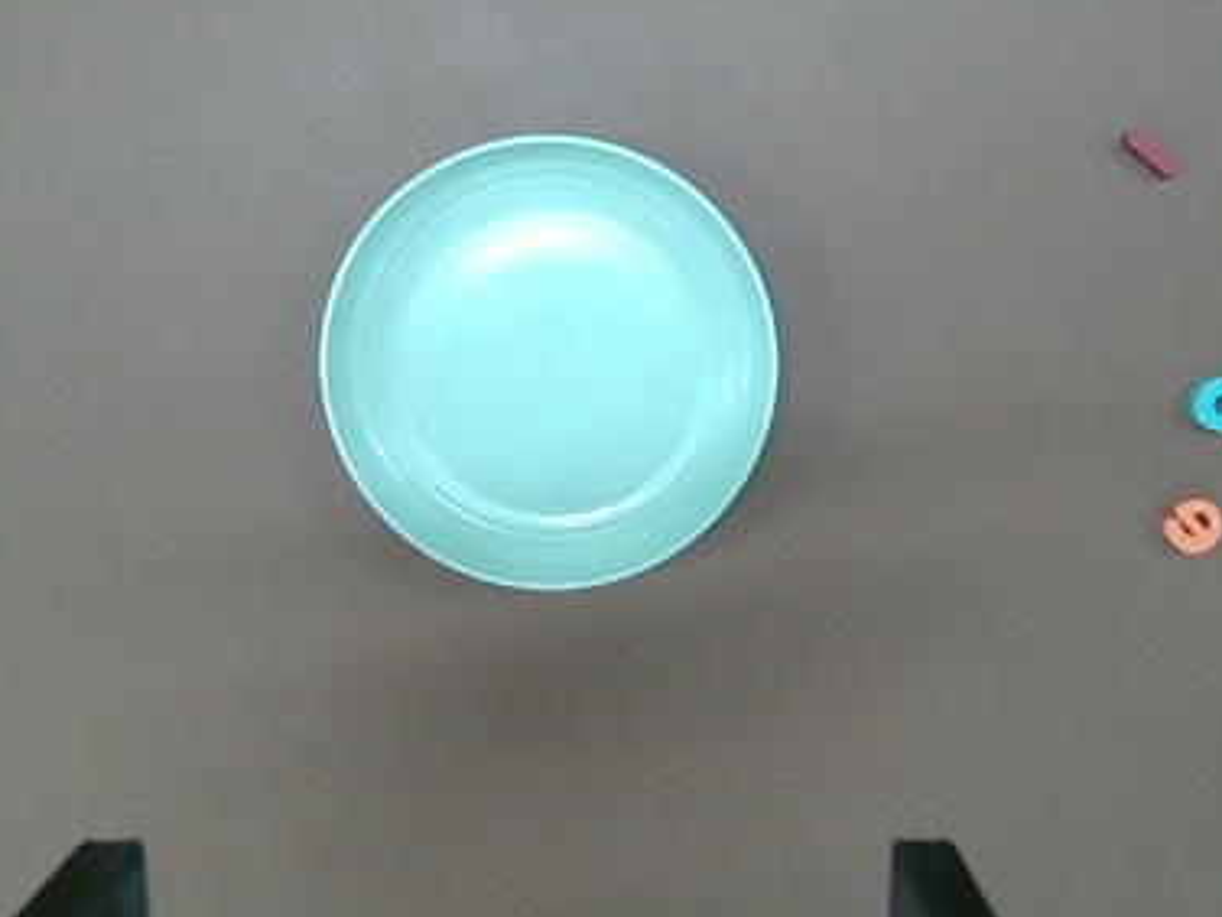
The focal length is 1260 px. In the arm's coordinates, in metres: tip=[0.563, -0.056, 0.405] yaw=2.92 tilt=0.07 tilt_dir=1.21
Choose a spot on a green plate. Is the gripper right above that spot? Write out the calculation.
Green plate: at (550, 346)
Where the gripper would land: (587, 388)
Error right in the image ≈ -0.017 m
Error up in the image ≈ 0.019 m
Image right, in the arm's axes = (cos(yaw), sin(yaw)) = (cos(2.92), sin(2.92)) = (-0.976, 0.220)
Image up, in the arm's axes = (-sin(yaw), cos(yaw)) = (-0.220, -0.976)
Move = error right × image right + error up × image up = -0.017 × (-0.976, 0.220) + 0.019 × (-0.220, -0.976) = (0.012, -0.022) m
Goal = tip + move = (0.563, -0.056) + (0.012, -0.022) = (0.575, -0.078) m
Length of the move = √(0.012² + (-0.022)²) = 0.025 m
Lined up (within 0.02 m)? 0.025 ≥ 0.02, so no
